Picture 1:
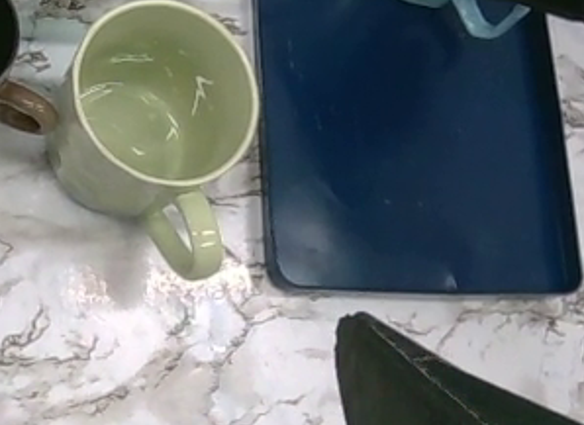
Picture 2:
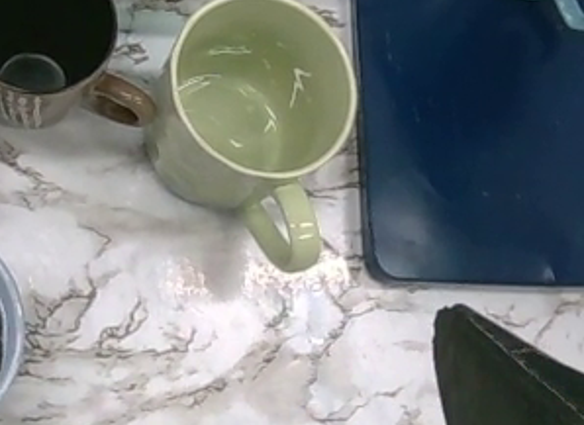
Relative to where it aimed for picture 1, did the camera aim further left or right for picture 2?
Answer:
Left.
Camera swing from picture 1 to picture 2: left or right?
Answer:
Left.
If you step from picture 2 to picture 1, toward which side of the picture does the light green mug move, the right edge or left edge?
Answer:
Left edge.
